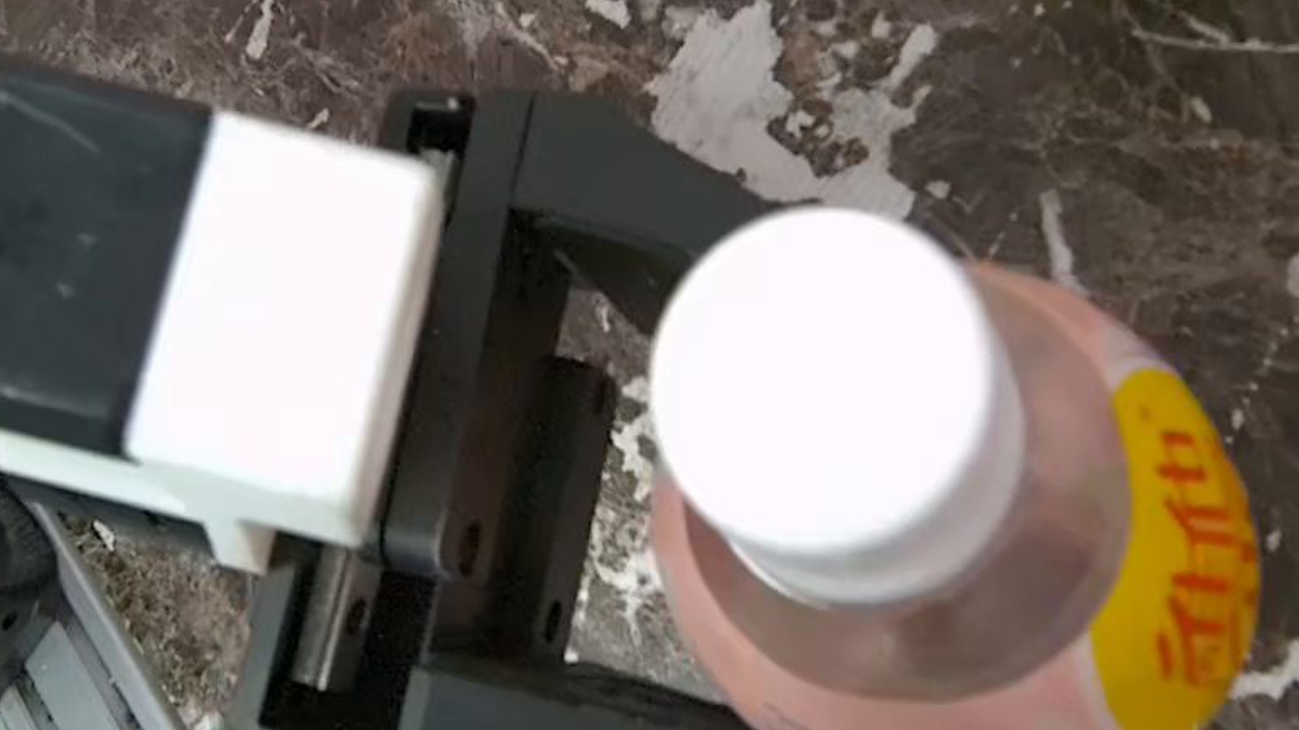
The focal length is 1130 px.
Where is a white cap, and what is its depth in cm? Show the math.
Position in the image: (837, 408)
Edges: (675, 480), (998, 339)
Span in pixels = √((998 - 675)² + (480 - 339)²) = 352 px
Real span ≈ 2.9 cm
Depth = focal length · real span / span in pixels = 1130 · 2.9 / 352 = 9.3 cm
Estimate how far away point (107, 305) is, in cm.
9.0
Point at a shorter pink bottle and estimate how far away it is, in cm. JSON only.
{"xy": [950, 508], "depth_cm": 9.4}
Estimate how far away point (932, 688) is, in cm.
11.7
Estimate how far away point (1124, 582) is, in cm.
11.5
